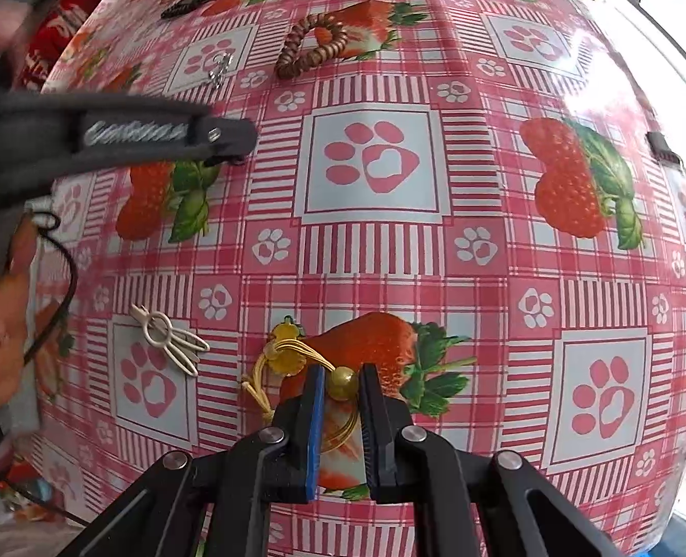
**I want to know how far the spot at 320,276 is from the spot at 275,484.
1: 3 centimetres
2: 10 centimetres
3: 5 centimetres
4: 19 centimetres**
2

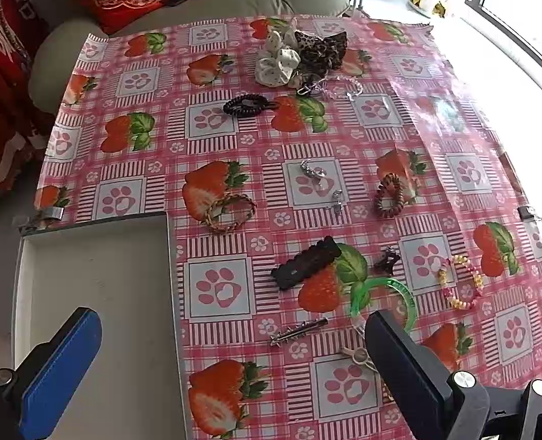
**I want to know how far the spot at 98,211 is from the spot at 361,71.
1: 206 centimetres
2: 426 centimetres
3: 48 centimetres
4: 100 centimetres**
3

